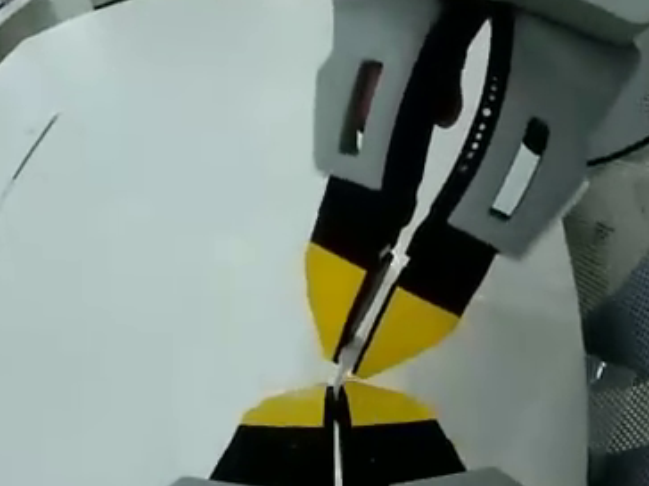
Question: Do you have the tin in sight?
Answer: no

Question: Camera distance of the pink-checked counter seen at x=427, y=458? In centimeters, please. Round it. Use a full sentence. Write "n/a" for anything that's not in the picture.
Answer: n/a

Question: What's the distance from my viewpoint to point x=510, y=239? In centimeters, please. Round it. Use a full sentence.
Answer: The depth of point x=510, y=239 is 9 centimetres.

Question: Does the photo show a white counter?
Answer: yes

